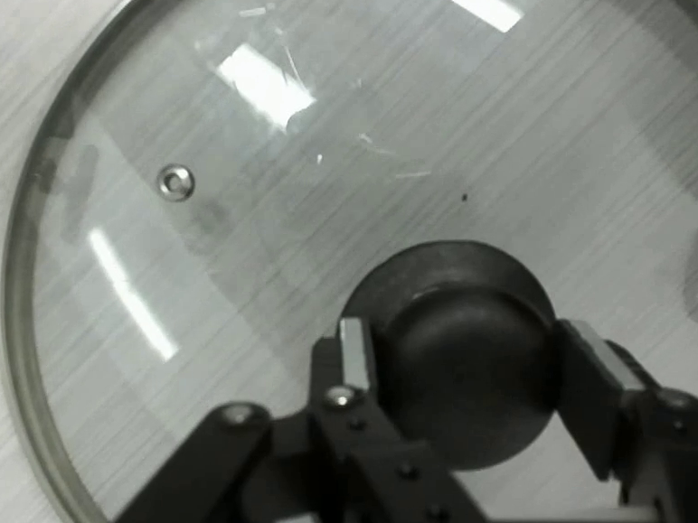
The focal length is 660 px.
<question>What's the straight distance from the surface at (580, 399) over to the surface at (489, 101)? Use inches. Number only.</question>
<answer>4.0</answer>
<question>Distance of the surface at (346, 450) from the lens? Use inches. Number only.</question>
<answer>4.2</answer>
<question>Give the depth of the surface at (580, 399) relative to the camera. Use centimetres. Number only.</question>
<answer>15.3</answer>
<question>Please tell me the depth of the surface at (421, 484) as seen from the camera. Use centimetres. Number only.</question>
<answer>9.3</answer>
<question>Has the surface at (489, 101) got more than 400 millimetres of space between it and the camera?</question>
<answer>no</answer>
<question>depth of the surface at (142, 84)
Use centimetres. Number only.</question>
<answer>20.9</answer>
